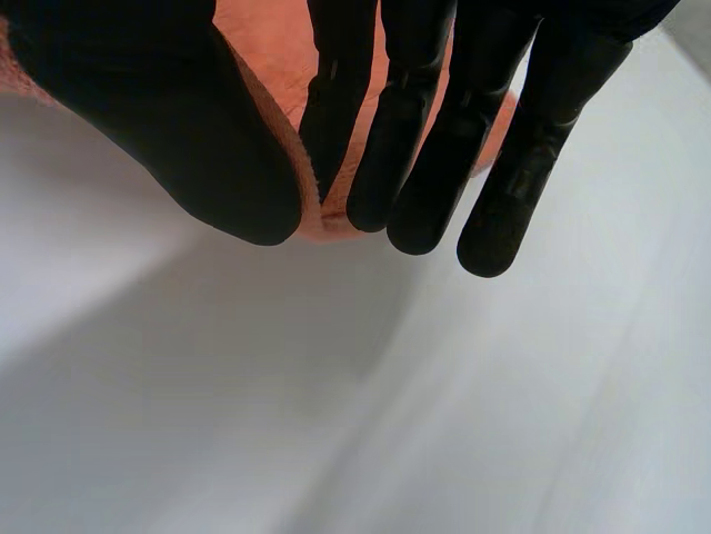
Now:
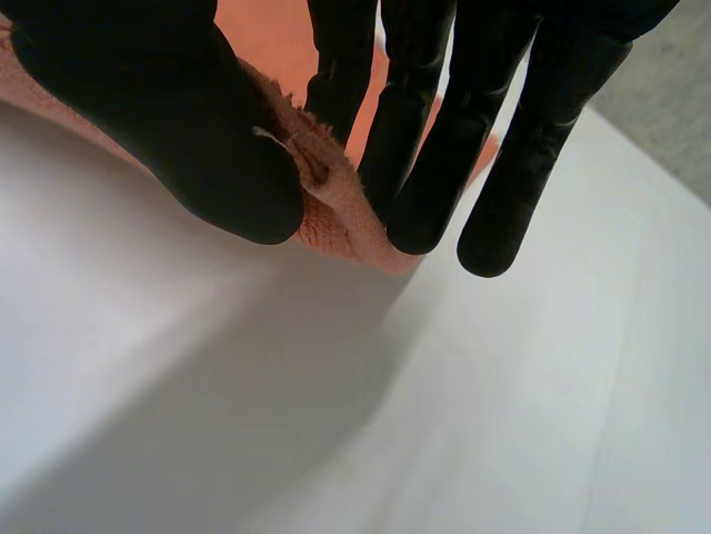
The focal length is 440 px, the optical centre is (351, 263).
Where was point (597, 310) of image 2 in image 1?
[613, 267]
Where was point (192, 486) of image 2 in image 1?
[154, 416]
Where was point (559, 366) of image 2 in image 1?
[559, 324]
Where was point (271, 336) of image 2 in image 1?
[248, 271]
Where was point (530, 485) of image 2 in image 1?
[506, 441]
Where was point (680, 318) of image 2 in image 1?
[705, 282]
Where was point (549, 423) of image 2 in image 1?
[537, 382]
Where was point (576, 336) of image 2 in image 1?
[584, 293]
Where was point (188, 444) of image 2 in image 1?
[152, 375]
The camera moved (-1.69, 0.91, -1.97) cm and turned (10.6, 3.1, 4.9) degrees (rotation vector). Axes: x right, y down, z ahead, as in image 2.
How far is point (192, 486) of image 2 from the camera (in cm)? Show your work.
In image 1: (154, 416)
Lens distortion: small
With the camera's turn undone = (154, 416) rotated by (-10.6, -3.1, -4.9) degrees = (124, 541)
Disparity in x = 124 - 192 = -68 px
Pixels from centre = 124 - 351 = -227 px
Depth = (focal length × move right - pixels from centre × move ahead) / disparity = (440 × (-1.69) - (-227) × (-1.97)) / (-68) = (-743.6 - 447.19) / (-68) = -1190.79 / (-68) = 17.5 cm
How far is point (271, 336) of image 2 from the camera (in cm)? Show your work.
In image 1: (248, 271)
Lens distortion: small
With the camera's turn undone = (248, 271) rotated by (-10.6, -3.1, -4.9) degrees = (225, 365)
Disparity in x = 225 - 271 = -46 px
Pixels from centre = 225 - 351 = -126 px
Depth = (focal length × move right - pixels from centre × move ahead) / disparity = (440 × (-1.69) - (-126) × (-1.97)) / (-46) = (-743.6 - 248.22) / (-46) = -991.82 / (-46) = 21.6 cm
